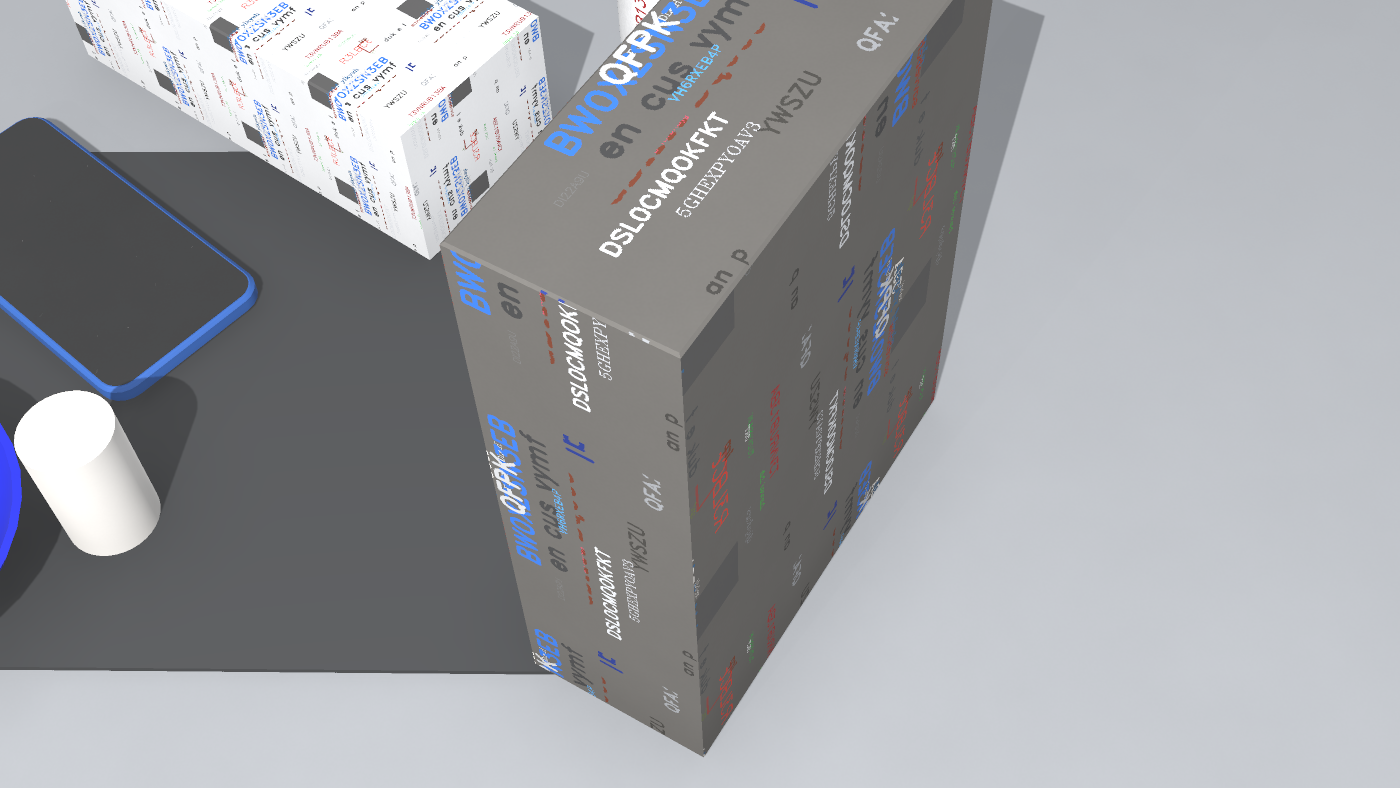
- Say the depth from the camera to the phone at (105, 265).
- Estimated at 65.9 cm.
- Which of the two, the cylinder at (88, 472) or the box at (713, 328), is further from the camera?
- The cylinder is the farther one.
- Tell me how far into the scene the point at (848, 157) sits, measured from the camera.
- About 41.4 cm.
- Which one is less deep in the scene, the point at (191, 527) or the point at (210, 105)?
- It's the point at (191, 527).
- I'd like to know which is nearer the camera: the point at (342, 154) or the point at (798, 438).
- That would be the point at (798, 438).
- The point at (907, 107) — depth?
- That's 44.0 cm.
